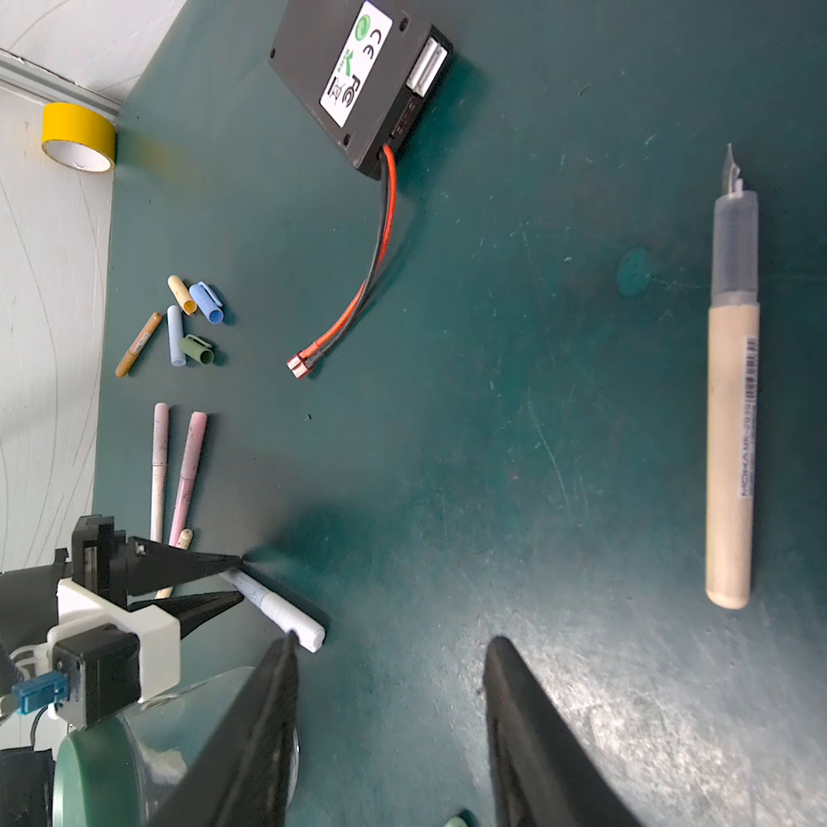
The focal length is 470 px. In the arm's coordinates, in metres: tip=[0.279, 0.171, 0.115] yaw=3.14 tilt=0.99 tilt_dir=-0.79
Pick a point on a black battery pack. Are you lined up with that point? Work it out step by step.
Black battery pack: pixel (363, 58)
Spot straight below the gripper: (598, 586)
Gap right in the picture: about -0.084 m
Gap up in the picture: about 0.234 m
Picture right, in the arm's axes = (cos(yaw), sin(yaw)) = (cos(3.14), sin(3.14)) = (-1.000, 0.002)
Picture up, in the arm's axes = (-sin(yaw), cos(yaw)) = (-0.002, -1.000)
Move = gap right * picture right + gap up * picture up = -0.084 * (-1.000, 0.002) + 0.234 * (-0.002, -1.000) = (0.084, -0.234) m
New position = tip + move = (0.279, 0.171) + (0.084, -0.234) = (0.363, -0.063) m
Distance to move = sqrt(0.084^2 + (-0.234)^2) = 0.249 m
Lined up (within 0.02 m)? 0.249 >= 0.02, so no
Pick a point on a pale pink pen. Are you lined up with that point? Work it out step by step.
Pale pink pen: pixel (198, 417)
Spot straight below the gripper: (598, 586)
Gap right in the picture: about -0.327 m
Gap up in the picture: about 0.086 m
Picture right, in the arm's axes = (cos(yaw), sin(yaw)) = (cos(3.14), sin(3.14)) = (-1.000, 0.002)
Picture up, in the arm's axes = (-sin(yaw), cos(yaw)) = (-0.002, -1.000)
Move = gap right * picture right + gap up * picture up = -0.327 * (-1.000, 0.002) + 0.086 * (-0.002, -1.000) = (0.327, -0.087) m
New position = tip + move = (0.279, 0.171) + (0.327, -0.087) = (0.606, 0.084) m
Distance to move = sqrt(0.327^2 + (-0.087)^2) = 0.338 m
Lined up (within 0.02 m)? 0.338 >= 0.02, so no
